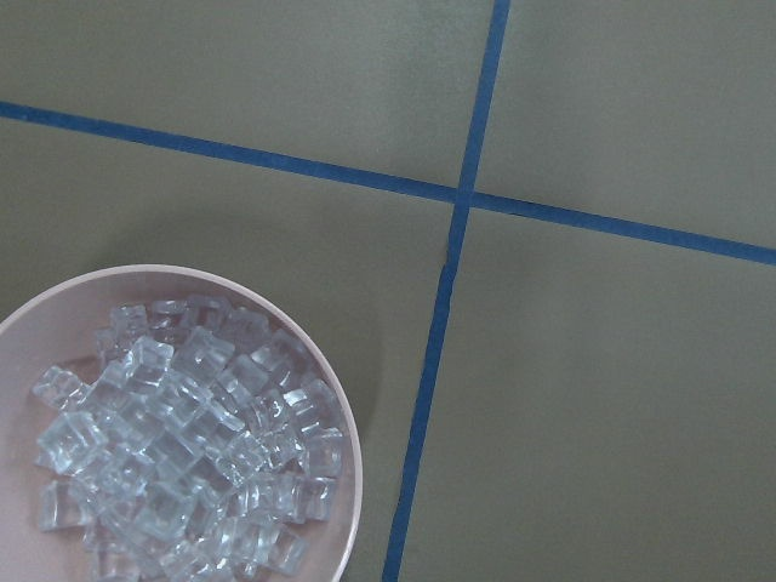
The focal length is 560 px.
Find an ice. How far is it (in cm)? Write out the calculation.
Position in the image: (61, 508)
Endpoints: (64, 481), (64, 528)
Size in pixels = 528 - 481 = 47 px
True size: about 2.5 cm
Distance from the camera = focal length * true size / size in pixels = 560 * 2.5 / 47 = 29.8 cm
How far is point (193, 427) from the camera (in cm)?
29.7
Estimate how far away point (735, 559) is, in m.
0.352
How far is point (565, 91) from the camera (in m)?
0.359
